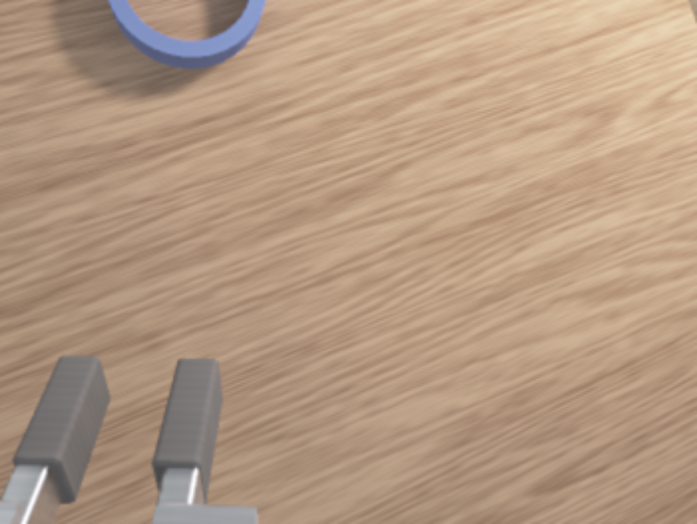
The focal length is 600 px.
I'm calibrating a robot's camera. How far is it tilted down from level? 75 degrees.
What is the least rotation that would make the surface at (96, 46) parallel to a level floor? 0 degrees.
